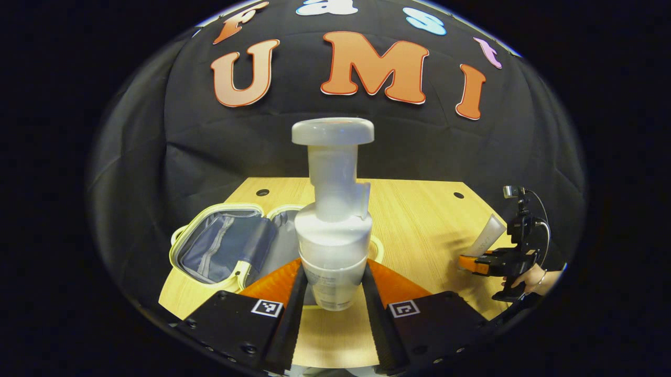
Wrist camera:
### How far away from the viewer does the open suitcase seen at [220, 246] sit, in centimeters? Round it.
35 centimeters

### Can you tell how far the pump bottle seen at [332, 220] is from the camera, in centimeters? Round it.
9 centimeters

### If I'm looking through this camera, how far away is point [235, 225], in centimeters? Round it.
43 centimeters

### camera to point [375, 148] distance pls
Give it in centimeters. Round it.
63 centimeters

